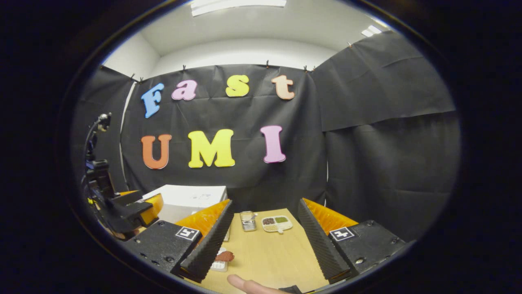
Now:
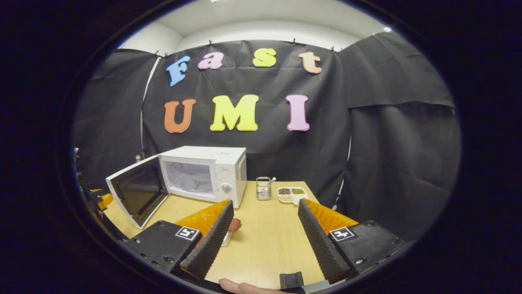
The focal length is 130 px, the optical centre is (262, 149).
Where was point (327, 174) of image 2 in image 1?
[308, 197]
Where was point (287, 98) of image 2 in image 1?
[261, 130]
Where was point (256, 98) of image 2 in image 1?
[231, 132]
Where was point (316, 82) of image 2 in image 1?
[289, 108]
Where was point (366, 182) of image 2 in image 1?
[348, 201]
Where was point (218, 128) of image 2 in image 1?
[197, 165]
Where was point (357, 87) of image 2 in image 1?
[331, 109]
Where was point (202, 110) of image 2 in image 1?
[179, 147]
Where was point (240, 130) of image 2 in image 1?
[218, 167]
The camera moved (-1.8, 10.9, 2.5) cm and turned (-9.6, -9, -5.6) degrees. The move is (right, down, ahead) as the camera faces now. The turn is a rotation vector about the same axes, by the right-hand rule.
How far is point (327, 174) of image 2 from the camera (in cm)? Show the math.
In image 1: (308, 197)
Lens distortion: too large to triangulate
Depth ≈ 91.9 cm
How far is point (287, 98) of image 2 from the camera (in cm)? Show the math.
In image 1: (261, 130)
Lens distortion: too large to triangulate
Depth ≈ 87.0 cm
